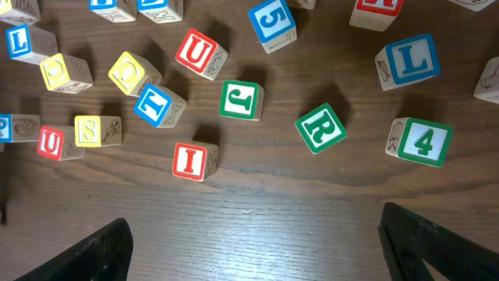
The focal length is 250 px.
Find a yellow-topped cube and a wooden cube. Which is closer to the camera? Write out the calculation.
Yellow-topped cube: at (97, 129), depth ≈ 24.0 cm
Wooden cube: at (419, 136), depth ≈ 17.8 cm
Depths: 17.8 < 24.0
Answer: wooden cube
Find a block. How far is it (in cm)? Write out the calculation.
Position in the image: (320, 126)
Endpoints: (303, 139), (338, 118)
Apparent span = √((338 - 303)² + (139 - 118)²) = 41 px
True span ≈ 3.0 cm
Distance from the camera = focal length × true span / apparent span = 250 × 3.0 / 41 = 18.3 cm
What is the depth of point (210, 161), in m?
0.229
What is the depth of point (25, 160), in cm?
30.2
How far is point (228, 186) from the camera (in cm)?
24.5
